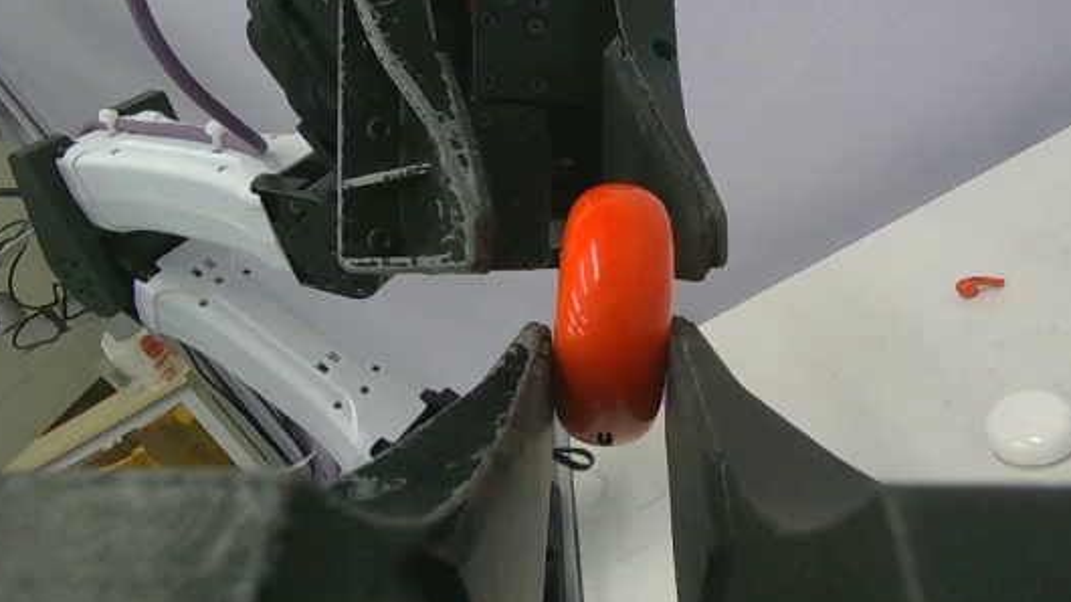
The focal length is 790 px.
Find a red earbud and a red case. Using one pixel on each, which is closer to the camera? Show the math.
Red earbud: at (979, 285), depth ≈ 58.0 cm
Red case: at (613, 304), depth ≈ 13.0 cm
Depths: 13.0 < 58.0
Answer: red case
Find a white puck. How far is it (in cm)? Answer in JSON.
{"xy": [1035, 429], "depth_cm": 42.3}
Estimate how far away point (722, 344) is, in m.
0.701
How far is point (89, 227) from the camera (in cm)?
46.5
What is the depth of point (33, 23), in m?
0.691
